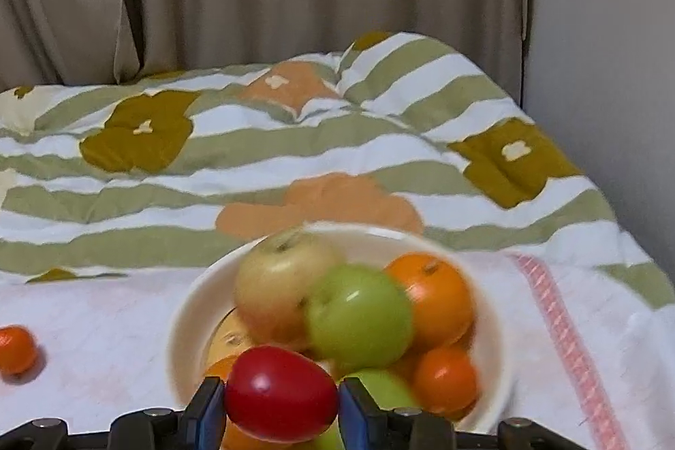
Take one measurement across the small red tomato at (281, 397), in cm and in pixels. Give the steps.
Real size ≈ 2.5 cm
Edges: (274, 441), (289, 351)
Apparent size = √((289 − 274)² + (441 − 351)²) = 91 px
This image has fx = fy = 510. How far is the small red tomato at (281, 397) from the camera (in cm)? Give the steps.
Depth = focal length × real size ÷ apparent size = 510 × 2.5 ÷ 91 = 14.0 cm
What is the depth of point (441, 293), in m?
0.271
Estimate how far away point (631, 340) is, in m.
0.272
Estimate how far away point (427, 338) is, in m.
0.273
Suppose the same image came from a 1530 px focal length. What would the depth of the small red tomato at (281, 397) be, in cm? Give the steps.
Depth = focal length × real size ÷ apparent size = 1530 × 2.5 ÷ 91 = 42.0 cm
